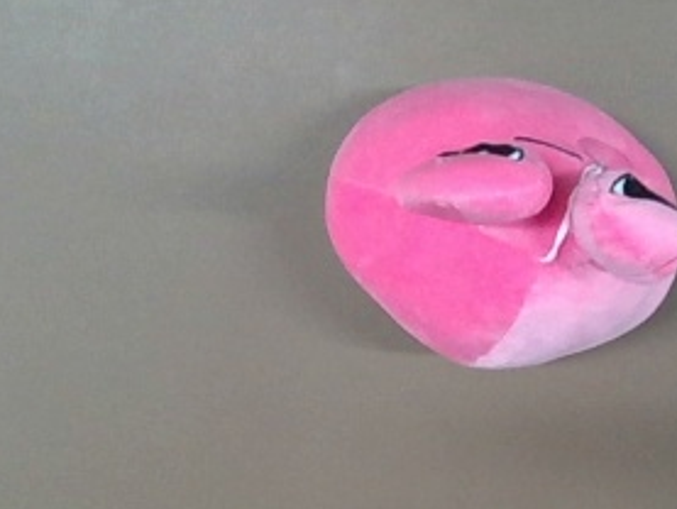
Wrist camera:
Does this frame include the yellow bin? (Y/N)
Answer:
N
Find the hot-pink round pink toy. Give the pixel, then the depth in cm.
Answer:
494,221, 38.6 centimeters
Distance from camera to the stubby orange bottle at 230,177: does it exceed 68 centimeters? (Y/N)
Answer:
I don't see a stubby orange bottle.
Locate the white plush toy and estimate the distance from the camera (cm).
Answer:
I'd need a view that shows the white plush toy, and this one doesn't.
